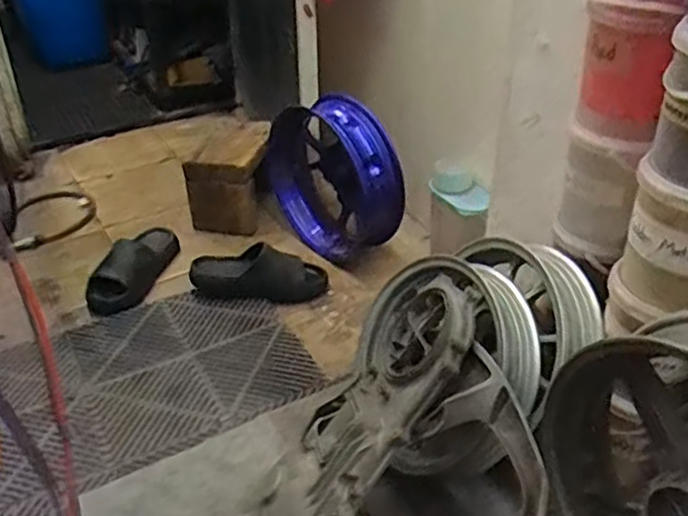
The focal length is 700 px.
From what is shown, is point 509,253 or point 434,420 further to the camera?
point 509,253

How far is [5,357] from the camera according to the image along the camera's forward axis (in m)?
1.38

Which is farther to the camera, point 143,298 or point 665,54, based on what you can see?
point 143,298

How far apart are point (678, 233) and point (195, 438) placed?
80.1 centimetres

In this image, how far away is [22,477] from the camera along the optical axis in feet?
3.61

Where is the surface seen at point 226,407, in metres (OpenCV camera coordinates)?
(-0.208, 0.264, 1.242)

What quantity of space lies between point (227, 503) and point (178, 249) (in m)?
0.73

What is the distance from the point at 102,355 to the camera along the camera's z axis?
4.376ft

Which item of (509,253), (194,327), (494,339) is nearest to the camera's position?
(494,339)

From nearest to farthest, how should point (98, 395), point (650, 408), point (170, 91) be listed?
1. point (650, 408)
2. point (98, 395)
3. point (170, 91)

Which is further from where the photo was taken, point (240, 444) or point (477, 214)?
point (477, 214)

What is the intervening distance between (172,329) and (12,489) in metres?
0.42

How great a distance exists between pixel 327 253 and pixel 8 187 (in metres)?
0.91

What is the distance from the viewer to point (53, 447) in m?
1.16

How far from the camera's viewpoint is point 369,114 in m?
1.48

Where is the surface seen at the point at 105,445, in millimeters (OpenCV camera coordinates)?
(-394, 311, 1168)

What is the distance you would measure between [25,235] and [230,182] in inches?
20.51

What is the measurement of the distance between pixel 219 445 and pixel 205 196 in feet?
2.31

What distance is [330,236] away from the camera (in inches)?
63.66

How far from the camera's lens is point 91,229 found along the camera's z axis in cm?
176.4

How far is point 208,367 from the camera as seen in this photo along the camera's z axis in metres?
1.32

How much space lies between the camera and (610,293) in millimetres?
982

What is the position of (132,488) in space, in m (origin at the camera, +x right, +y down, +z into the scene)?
(-0.324, 0.353, 1.082)
